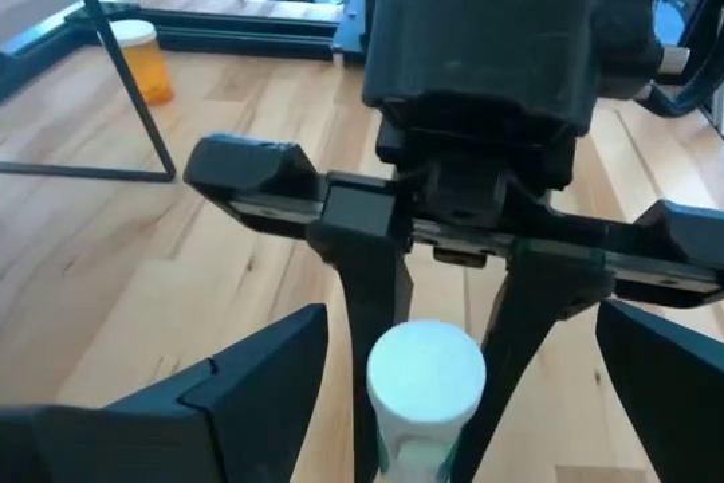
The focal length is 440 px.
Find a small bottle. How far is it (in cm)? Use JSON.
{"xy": [425, 361], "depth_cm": 9.4}
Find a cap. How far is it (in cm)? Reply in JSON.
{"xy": [133, 32], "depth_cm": 39.0}
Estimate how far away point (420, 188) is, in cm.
13.2
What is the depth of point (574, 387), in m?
0.248
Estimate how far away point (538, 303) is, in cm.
12.8
